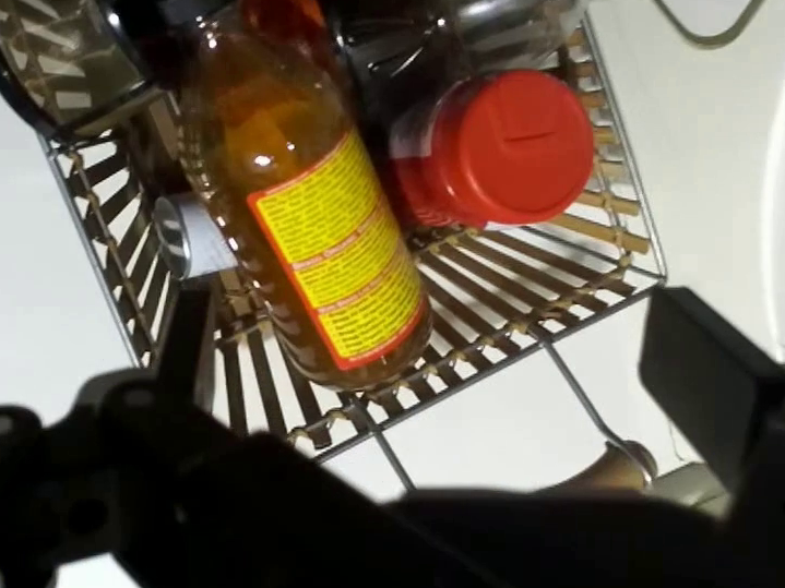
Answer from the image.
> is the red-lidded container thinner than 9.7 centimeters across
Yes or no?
Yes.
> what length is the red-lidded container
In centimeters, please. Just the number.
8
